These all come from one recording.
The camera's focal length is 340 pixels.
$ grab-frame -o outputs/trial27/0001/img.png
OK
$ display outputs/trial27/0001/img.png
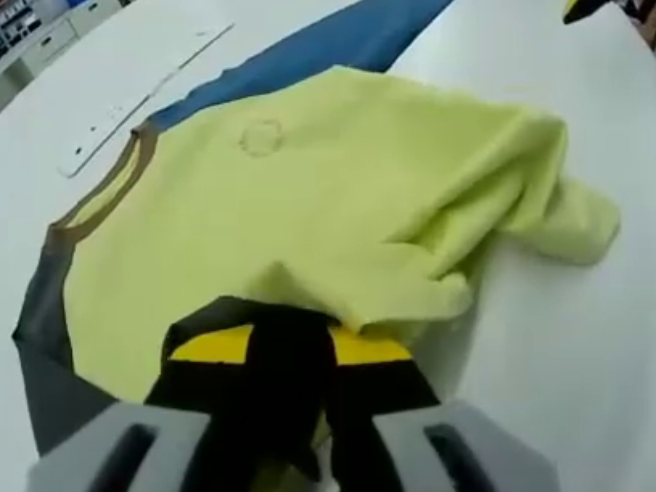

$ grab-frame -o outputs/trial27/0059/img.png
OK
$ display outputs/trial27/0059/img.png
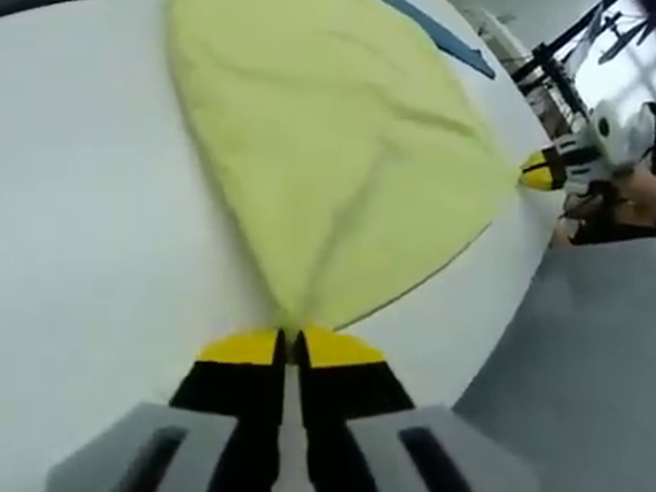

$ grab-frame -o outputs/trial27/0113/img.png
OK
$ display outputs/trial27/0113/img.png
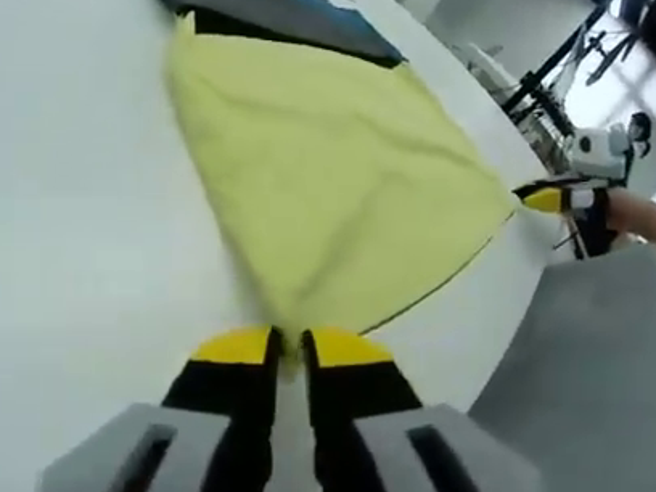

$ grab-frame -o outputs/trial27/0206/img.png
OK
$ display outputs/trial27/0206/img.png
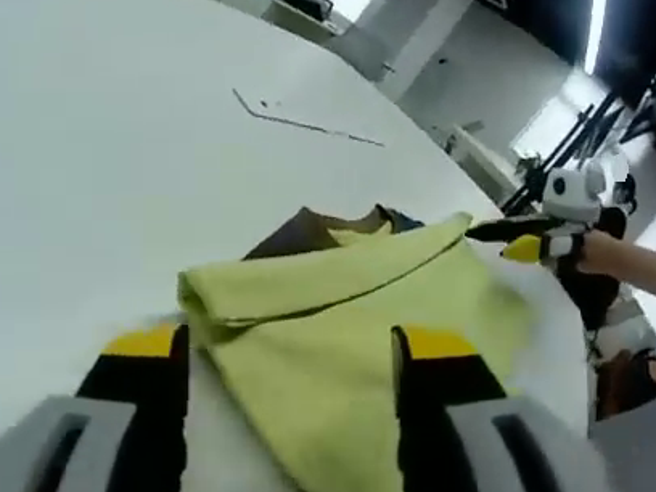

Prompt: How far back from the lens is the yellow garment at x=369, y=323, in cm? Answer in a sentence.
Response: The depth is 20.3 centimetres.

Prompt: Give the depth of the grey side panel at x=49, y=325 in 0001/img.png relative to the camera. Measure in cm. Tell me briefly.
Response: About 17.1 centimetres.

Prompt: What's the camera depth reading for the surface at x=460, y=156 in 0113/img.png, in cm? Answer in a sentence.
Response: The camera is 34.4 centimetres from the surface at x=460, y=156 in 0113/img.png.

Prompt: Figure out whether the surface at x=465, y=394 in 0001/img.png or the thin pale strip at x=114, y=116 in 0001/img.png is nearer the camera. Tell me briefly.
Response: Should be the surface at x=465, y=394 in 0001/img.png.

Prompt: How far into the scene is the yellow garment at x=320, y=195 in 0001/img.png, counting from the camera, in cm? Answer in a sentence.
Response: I'd estimate 18.9 centimetres.

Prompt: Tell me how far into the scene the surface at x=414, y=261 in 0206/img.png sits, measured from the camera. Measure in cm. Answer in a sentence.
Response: It's 28.5 centimetres away.

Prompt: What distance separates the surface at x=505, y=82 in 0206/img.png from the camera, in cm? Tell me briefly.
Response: Depth: 405.7 centimetres.

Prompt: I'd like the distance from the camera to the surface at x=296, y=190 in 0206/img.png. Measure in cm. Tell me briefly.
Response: 28.2 centimetres, roughly.

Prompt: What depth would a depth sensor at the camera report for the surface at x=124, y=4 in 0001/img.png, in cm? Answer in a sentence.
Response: I'd estimate 162.0 centimetres.

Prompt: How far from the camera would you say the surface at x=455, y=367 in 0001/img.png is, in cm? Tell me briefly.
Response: Looks like 13.9 centimetres.

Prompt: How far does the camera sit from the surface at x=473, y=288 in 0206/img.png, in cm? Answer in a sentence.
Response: I'd estimate 34.1 centimetres.

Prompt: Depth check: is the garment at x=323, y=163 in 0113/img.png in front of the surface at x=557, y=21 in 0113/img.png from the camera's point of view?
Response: Yes

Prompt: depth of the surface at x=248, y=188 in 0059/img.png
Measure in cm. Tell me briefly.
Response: 14.4 centimetres, roughly.

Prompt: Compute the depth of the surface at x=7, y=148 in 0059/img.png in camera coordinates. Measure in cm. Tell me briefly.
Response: 8.2 centimetres.

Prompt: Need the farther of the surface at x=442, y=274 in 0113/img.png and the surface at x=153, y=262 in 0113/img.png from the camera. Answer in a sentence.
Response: The surface at x=442, y=274 in 0113/img.png is deeper.

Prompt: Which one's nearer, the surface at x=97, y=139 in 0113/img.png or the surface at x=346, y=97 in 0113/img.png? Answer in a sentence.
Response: It's the surface at x=97, y=139 in 0113/img.png.

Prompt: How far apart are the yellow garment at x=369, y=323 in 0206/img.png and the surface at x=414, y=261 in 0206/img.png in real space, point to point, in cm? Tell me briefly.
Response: Looks like 10.1 centimetres.

